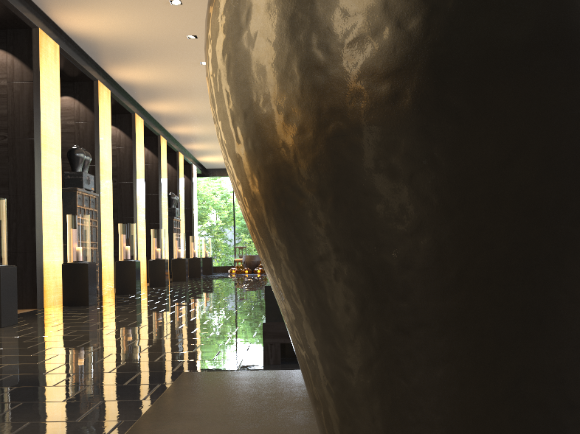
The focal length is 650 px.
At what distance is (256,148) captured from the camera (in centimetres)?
28

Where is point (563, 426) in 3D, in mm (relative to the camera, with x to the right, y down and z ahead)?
(100, 77, 236)

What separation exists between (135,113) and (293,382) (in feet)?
50.5

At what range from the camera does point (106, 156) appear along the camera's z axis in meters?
13.2

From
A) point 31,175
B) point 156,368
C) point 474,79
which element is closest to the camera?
point 474,79

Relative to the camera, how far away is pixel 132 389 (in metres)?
3.52

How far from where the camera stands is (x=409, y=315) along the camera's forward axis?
0.81ft

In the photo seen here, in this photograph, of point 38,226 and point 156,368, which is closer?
point 156,368

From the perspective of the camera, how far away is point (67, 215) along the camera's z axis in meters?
10.0

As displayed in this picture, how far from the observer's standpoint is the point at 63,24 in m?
10.4

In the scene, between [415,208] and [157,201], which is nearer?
[415,208]

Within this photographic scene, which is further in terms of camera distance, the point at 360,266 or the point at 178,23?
the point at 178,23

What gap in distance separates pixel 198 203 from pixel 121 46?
18538 millimetres

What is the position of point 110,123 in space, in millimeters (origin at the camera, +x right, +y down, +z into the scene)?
(-3688, -1918, 13523)

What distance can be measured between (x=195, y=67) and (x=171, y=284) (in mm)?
6404

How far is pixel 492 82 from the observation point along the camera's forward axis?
0.69ft

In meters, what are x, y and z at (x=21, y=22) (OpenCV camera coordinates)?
(-3.83, -2.78, 9.49)

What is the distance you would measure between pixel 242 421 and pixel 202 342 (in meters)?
4.72

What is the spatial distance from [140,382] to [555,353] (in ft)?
12.1

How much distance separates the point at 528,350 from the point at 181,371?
3974 millimetres

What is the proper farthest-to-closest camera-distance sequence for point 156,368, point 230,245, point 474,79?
point 230,245, point 156,368, point 474,79

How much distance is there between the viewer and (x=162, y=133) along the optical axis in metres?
19.0

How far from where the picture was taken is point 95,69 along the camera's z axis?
12.6 metres
